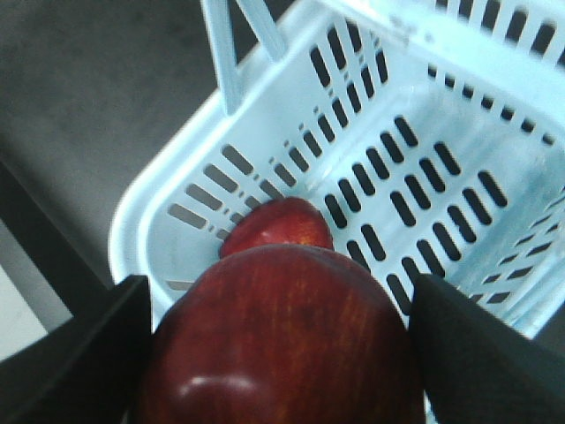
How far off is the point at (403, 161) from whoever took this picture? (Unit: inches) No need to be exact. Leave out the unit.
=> 15
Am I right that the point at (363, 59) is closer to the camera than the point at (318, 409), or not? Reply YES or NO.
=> NO.
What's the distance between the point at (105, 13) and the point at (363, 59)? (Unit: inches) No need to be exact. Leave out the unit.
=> 15
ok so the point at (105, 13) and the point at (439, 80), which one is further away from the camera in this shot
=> point at (105, 13)
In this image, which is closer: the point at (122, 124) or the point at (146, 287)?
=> point at (146, 287)
